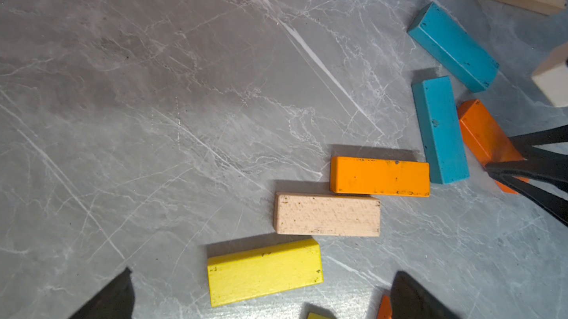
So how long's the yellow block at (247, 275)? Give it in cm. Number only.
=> 9
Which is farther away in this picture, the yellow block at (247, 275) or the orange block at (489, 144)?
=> orange block
